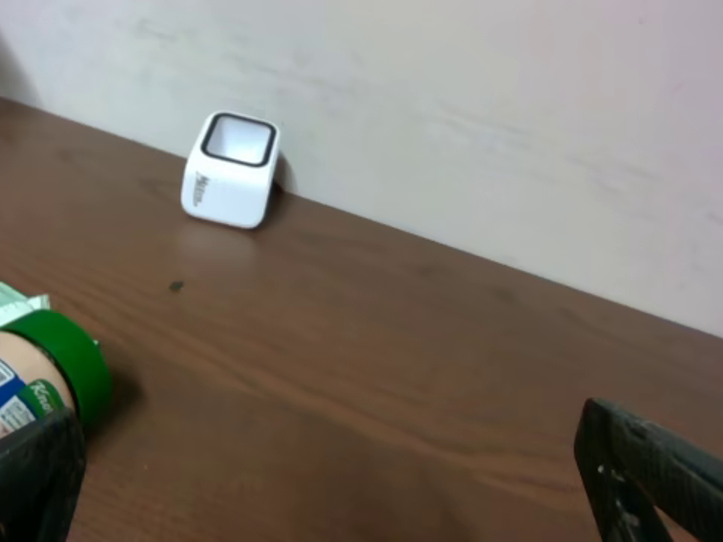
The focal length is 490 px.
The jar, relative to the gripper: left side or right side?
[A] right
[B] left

B

